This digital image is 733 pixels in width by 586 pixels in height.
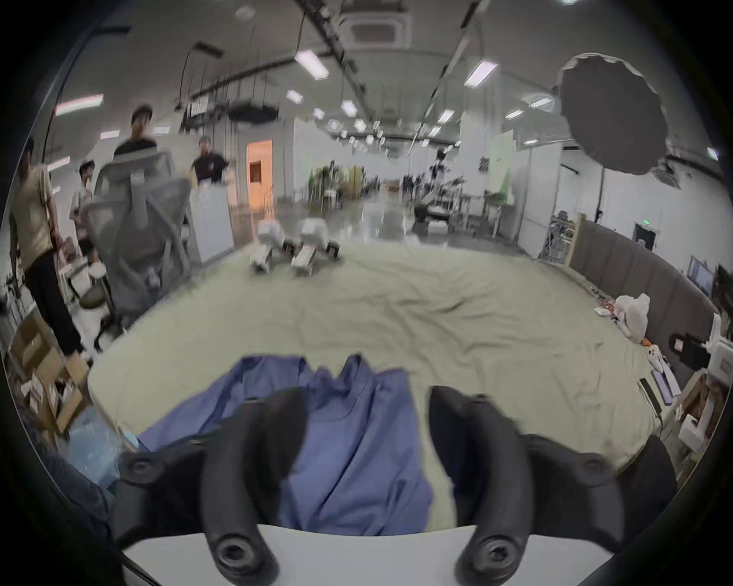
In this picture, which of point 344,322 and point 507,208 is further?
point 507,208

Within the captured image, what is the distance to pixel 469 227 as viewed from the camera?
408.9 centimetres

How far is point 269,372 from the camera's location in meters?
0.353

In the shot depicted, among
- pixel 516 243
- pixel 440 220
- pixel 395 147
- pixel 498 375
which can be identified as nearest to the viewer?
pixel 498 375

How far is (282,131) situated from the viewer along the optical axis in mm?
5220

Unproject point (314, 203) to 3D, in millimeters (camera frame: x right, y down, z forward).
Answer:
(-1528, -2607, 5789)

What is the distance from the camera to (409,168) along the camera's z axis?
620.2 cm

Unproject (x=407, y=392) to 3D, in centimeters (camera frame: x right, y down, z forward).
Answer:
(6.8, 16.6, 33.6)

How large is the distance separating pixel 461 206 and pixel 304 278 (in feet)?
14.380

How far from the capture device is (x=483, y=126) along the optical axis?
4142 mm

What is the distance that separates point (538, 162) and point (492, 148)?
1609 millimetres

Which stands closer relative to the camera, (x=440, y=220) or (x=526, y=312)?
(x=526, y=312)

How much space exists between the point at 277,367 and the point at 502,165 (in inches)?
179.20

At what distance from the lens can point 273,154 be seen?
18.359 feet

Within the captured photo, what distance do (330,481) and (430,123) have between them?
8.114 metres

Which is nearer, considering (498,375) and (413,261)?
(498,375)

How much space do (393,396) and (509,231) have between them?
13.965 ft

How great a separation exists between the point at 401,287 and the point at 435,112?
306.64 inches

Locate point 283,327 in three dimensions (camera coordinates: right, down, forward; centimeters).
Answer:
(-19.5, 8.0, 47.8)

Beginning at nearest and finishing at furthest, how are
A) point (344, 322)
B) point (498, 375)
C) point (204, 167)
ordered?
point (498, 375) → point (344, 322) → point (204, 167)

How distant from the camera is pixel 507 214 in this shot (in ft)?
11.325

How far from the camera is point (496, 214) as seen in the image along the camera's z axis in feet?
12.010

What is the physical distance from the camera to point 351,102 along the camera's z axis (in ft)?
17.115
